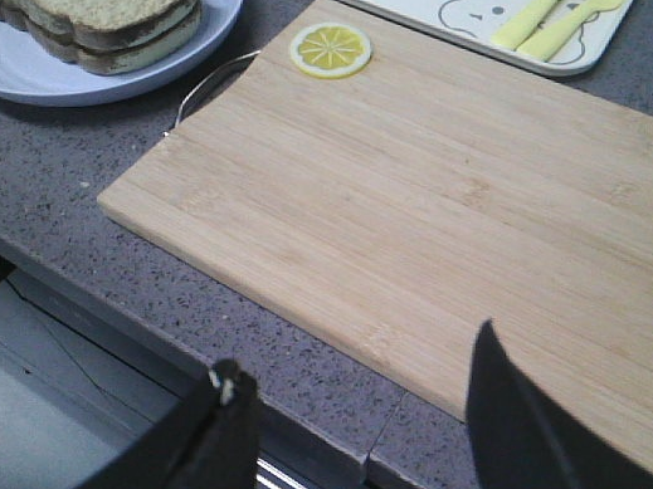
- Is distance camera to the point at (482,231) smaller than 20 centimeters? (yes/no)
- No.
- Tell me the distance from the camera to the point at (271,317). (Unit: centimetres) A rough figure will do.
- Estimated at 33 centimeters.
- what is distance of the point at (261,127) to the camera
(Unit: centimetres) A rough figure will do.
- Its depth is about 39 centimeters.
